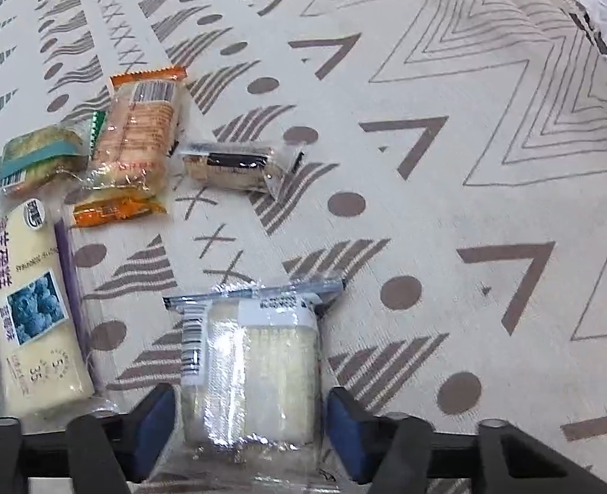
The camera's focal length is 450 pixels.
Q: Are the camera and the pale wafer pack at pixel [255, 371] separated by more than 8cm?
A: yes
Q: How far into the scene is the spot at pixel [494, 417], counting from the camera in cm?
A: 14.6cm
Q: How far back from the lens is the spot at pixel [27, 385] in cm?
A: 15.0cm
